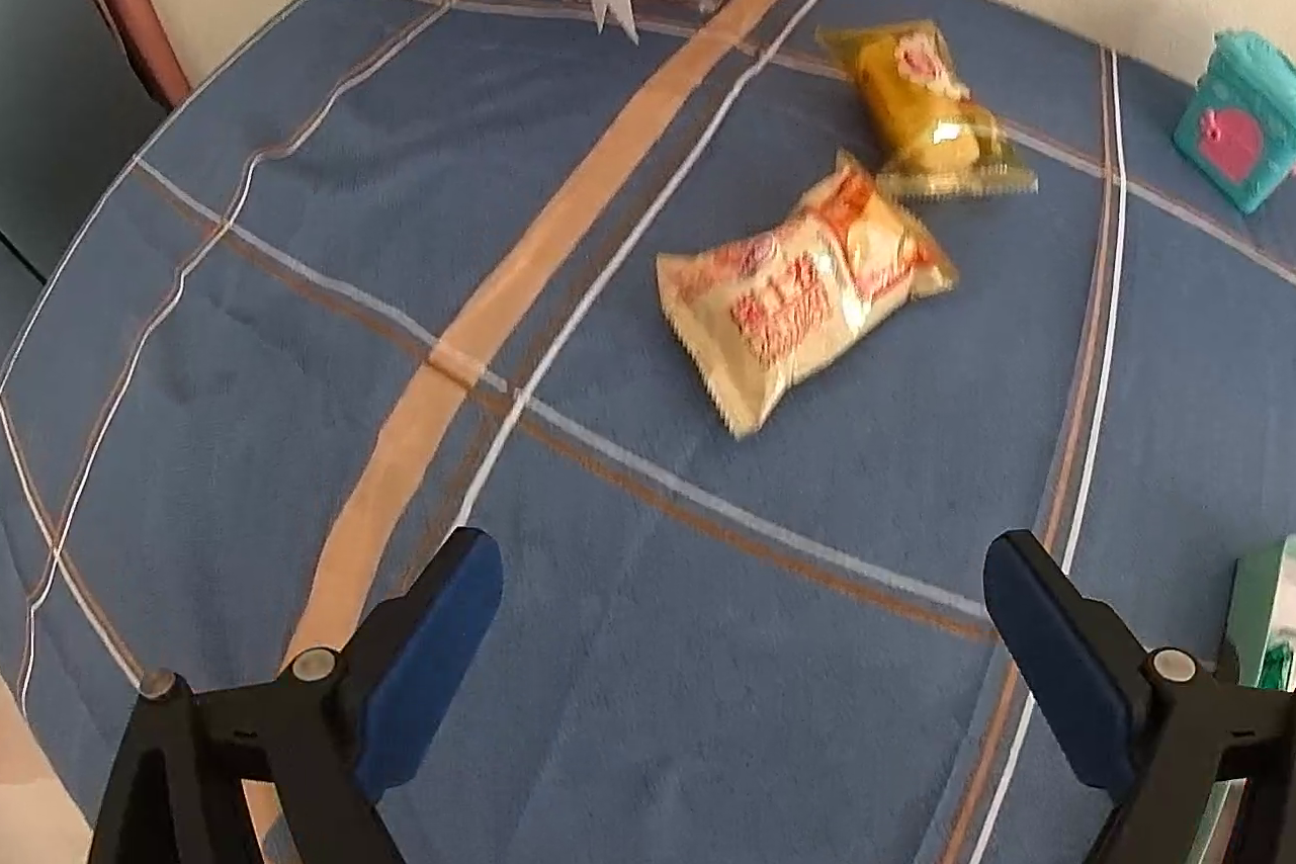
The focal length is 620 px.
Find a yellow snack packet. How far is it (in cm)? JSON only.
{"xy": [761, 310], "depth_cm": 19.5}
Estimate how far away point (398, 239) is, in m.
0.244
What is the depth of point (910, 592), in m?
0.185
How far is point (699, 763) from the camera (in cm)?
15.9
